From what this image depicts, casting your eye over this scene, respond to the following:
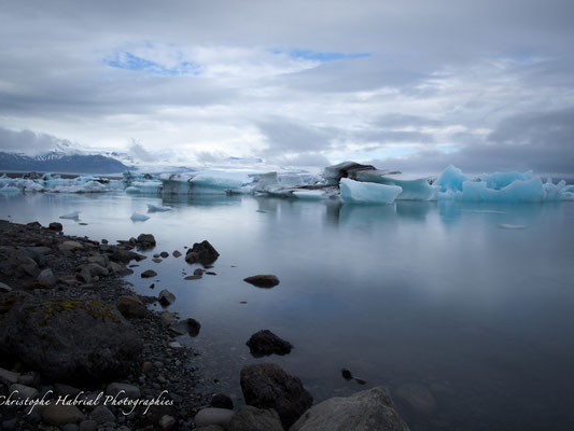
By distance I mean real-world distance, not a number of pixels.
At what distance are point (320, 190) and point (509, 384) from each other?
23.4m

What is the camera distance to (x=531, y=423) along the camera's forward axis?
96.4 inches

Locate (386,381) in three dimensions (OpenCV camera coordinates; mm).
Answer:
(677, 1138, 2817)

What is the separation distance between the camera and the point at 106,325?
2.46 metres

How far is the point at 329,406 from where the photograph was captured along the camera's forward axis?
2052 millimetres

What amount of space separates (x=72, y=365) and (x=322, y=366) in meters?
1.65

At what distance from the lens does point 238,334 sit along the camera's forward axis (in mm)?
3476

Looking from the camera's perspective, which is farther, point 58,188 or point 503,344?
point 58,188

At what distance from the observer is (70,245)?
6.05 metres

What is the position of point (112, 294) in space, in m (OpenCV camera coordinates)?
(-1.80, 0.82, 4.19)

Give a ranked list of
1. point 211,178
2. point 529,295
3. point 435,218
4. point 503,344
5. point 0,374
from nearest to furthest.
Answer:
point 0,374, point 503,344, point 529,295, point 435,218, point 211,178

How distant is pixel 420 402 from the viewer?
2.60 m

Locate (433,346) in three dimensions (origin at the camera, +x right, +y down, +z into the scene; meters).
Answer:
(1.21, 1.08, 3.42)

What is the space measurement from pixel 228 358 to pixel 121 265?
318 cm

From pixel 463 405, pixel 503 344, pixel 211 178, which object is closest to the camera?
pixel 463 405

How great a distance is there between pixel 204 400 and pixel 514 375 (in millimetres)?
2198

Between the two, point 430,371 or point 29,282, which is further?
point 29,282

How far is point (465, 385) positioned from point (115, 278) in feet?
13.0

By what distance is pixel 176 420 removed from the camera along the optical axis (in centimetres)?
217

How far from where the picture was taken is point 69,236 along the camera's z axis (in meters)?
7.52

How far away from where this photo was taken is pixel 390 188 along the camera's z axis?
1998 centimetres

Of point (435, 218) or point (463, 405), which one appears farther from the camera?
point (435, 218)

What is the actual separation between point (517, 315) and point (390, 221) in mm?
9607
